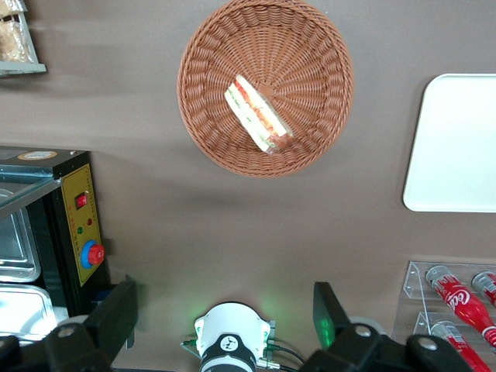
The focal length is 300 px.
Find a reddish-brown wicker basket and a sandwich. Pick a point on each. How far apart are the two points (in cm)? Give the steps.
Reddish-brown wicker basket: pixel (201, 116), depth ~ 54.9 cm
Sandwich: pixel (256, 116), depth ~ 47.8 cm
Difference across the image ~ 9.9 cm
Depth difference = 54.9 - 47.8 = 7.1 cm
Total distance = sqrt(difference across the image**2 + depth difference**2) = sqrt(9.9**2 + 7.1**2) = 12.2 cm
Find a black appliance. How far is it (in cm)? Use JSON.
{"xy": [70, 225], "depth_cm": 54.9}
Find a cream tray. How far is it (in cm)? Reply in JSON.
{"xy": [456, 148], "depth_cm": 57.5}
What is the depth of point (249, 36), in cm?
51.1
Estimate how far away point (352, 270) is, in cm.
68.9
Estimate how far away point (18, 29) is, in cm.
50.4
